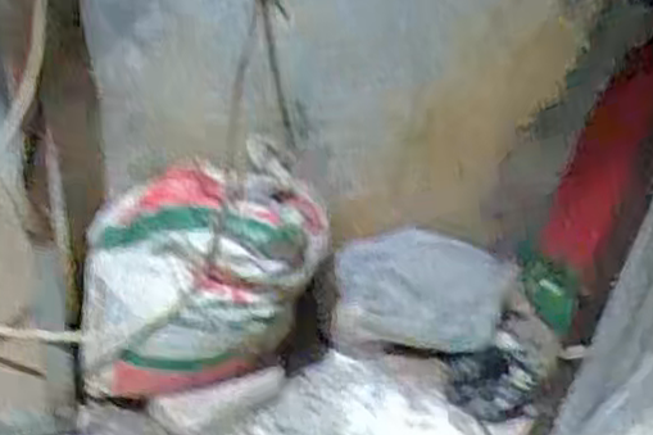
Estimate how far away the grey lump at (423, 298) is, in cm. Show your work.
Edge pixels: (333, 286), (513, 286)
True size ≈ 30.7 cm
Size in the image = 513 - 333 = 180 px
Focal length ≈ 910 px
Depth = focal length · true size / size in the image = 910 · 30.7 / 180 = 155.2 cm
